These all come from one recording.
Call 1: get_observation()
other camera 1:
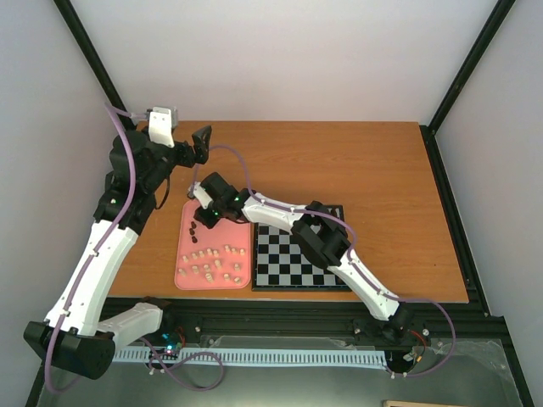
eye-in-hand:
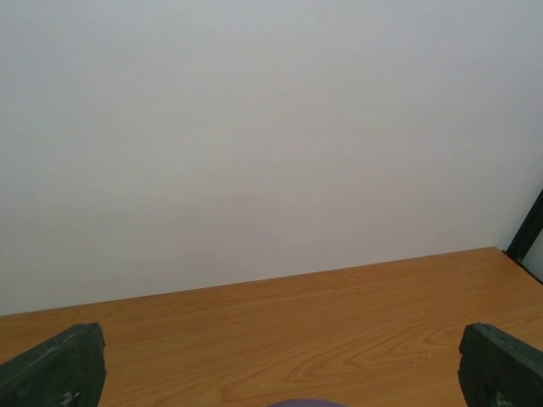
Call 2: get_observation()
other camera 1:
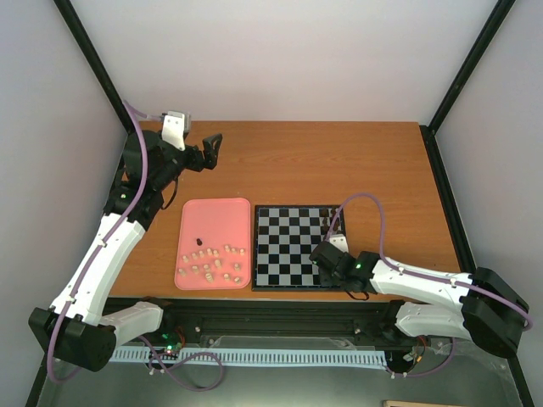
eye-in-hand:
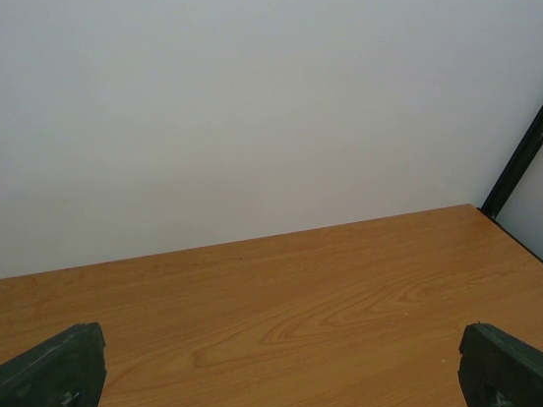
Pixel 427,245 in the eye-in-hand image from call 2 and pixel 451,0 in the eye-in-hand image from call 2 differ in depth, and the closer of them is pixel 451,0 in the eye-in-hand image from call 2.
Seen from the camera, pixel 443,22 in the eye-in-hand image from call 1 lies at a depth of 51 cm.
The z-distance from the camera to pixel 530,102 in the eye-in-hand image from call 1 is 65 cm.
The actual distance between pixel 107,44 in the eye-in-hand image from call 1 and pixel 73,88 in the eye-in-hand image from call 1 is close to 6 cm.
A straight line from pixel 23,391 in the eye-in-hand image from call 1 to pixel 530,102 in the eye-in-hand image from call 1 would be 78 cm long.
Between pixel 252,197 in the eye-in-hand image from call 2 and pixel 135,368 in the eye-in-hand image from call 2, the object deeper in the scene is pixel 252,197 in the eye-in-hand image from call 2.
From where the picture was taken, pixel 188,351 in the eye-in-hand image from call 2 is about 48 cm away.
